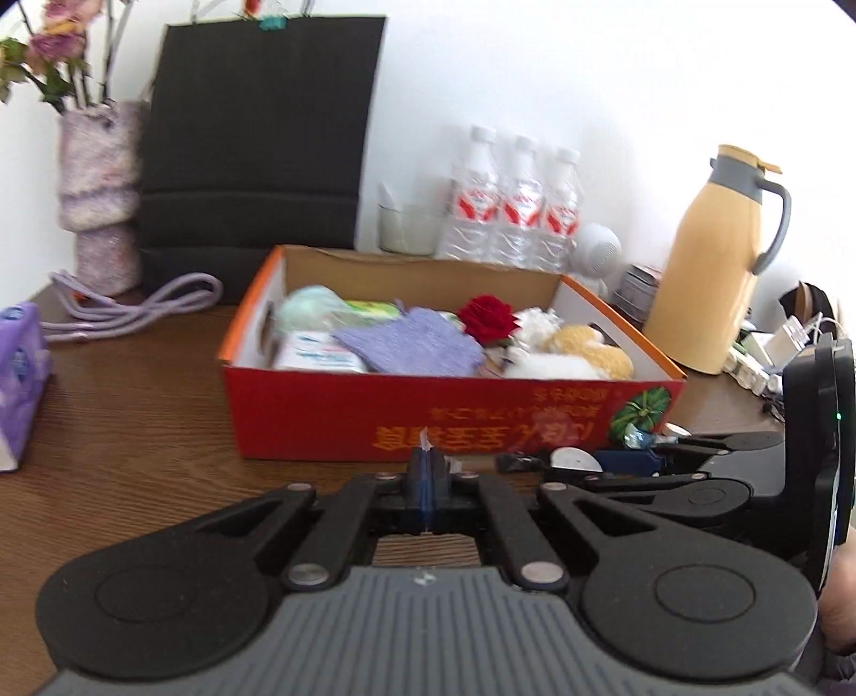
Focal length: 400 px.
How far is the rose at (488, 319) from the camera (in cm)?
41.6
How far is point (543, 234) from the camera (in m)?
0.509
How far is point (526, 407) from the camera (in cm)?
24.3
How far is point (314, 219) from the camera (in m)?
0.387
